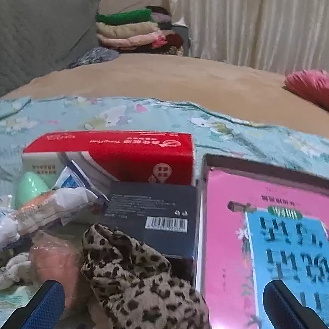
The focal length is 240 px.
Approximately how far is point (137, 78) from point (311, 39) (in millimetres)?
2672

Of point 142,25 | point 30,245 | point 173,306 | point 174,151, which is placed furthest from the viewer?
point 142,25

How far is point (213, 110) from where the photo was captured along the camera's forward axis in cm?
59.6

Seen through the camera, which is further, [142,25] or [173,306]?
[142,25]

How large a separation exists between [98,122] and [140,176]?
0.302 meters

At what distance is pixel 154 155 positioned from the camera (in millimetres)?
211

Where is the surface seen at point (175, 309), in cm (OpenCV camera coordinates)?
(0.6, 7.5, 10.8)

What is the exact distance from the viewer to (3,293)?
0.439ft

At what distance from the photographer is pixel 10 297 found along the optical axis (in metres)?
0.132

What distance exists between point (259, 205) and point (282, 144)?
25.3cm

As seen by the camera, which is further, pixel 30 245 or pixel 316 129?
pixel 316 129

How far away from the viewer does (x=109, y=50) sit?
1.551 m

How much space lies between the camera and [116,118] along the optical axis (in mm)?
490

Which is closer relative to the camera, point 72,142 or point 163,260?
point 163,260

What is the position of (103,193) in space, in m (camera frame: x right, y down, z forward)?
(-0.059, 0.027, 0.223)

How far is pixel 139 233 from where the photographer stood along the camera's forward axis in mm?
159

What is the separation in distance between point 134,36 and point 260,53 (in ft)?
5.170

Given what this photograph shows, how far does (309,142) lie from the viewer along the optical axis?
501 millimetres

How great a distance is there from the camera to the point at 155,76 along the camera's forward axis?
912 millimetres

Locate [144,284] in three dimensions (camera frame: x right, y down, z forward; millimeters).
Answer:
(-11, 67, 122)

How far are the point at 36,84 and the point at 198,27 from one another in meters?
2.193

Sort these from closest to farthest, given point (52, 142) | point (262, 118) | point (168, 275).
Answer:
point (168, 275) → point (52, 142) → point (262, 118)

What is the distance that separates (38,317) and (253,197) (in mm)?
276
